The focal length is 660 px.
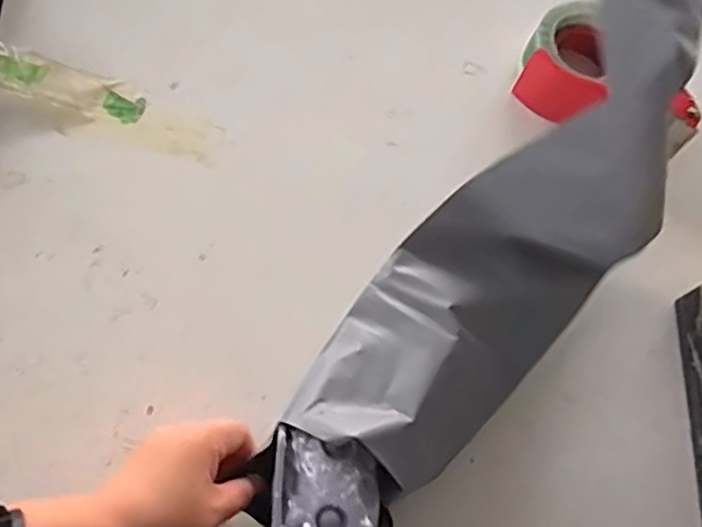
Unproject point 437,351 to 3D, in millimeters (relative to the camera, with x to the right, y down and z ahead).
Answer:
(61, 67, 502)

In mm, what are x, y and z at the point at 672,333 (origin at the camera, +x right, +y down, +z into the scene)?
(266, 62, 603)

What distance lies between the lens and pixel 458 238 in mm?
553

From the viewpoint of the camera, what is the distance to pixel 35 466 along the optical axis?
1.540 ft

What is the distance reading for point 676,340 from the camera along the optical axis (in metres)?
0.60

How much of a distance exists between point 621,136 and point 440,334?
19.7 centimetres

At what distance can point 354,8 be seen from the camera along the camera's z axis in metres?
0.69

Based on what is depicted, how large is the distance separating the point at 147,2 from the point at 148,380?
0.40 metres

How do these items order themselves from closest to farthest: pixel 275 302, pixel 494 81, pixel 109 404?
pixel 109 404 < pixel 275 302 < pixel 494 81

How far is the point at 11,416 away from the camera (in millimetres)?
485

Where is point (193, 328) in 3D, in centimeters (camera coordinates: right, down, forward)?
(-13.6, 5.6, 54.5)

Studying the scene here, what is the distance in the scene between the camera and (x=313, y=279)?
1.882 ft

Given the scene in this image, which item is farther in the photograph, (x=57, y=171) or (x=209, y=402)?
(x=57, y=171)

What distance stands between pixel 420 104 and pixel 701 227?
27.9 cm

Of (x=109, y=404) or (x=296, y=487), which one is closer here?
(x=296, y=487)

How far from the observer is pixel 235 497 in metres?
0.44

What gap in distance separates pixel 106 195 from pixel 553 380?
415 mm

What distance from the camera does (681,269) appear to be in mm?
628

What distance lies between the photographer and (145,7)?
0.67 meters

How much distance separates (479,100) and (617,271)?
205 millimetres

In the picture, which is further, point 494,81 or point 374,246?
point 494,81

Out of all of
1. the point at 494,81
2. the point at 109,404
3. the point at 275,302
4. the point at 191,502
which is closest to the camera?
the point at 191,502

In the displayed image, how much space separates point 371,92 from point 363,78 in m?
0.02
